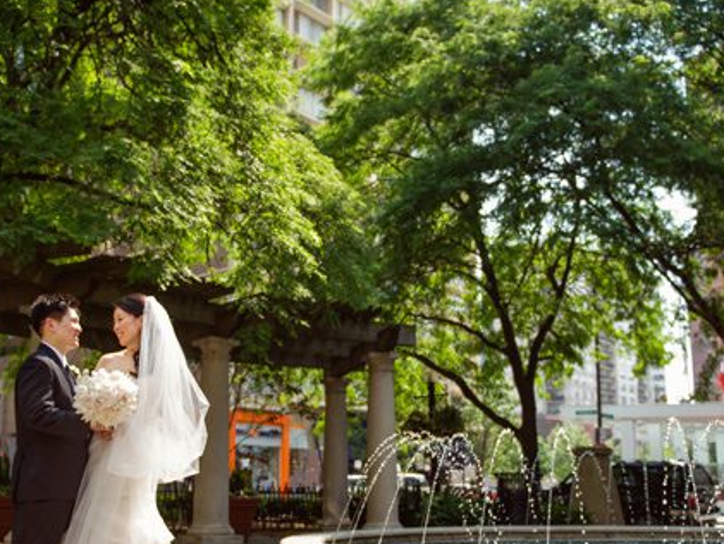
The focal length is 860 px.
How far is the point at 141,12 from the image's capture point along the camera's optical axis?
1218 cm

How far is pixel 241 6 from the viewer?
1336 cm

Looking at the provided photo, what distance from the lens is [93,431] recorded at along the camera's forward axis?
239 inches

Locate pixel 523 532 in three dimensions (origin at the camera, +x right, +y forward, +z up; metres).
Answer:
(2.36, 12.70, -3.82)

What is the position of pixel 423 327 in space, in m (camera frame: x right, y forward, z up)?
(1.89, 26.67, -1.73)

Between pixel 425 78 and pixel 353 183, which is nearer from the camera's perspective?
pixel 425 78

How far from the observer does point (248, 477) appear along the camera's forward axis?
2642 cm

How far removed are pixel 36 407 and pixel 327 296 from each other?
28.6 ft

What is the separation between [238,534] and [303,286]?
7.24 m

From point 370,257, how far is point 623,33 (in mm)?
7105

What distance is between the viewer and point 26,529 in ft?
19.4

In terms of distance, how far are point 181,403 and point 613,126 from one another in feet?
40.5

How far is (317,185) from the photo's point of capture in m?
14.8

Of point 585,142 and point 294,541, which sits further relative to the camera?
point 585,142

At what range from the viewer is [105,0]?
12.6 m

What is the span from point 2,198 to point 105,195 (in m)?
1.22

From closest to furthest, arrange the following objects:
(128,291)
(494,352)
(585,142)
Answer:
(128,291), (585,142), (494,352)

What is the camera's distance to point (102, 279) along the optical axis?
45.3 feet

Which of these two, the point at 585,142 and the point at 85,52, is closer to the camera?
the point at 85,52

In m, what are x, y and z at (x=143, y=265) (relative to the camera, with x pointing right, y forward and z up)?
(-2.84, 11.08, 0.08)

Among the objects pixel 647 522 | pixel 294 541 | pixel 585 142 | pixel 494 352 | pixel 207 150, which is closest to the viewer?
pixel 294 541

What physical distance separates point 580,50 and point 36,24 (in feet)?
35.0

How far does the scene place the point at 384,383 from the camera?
69.9 ft
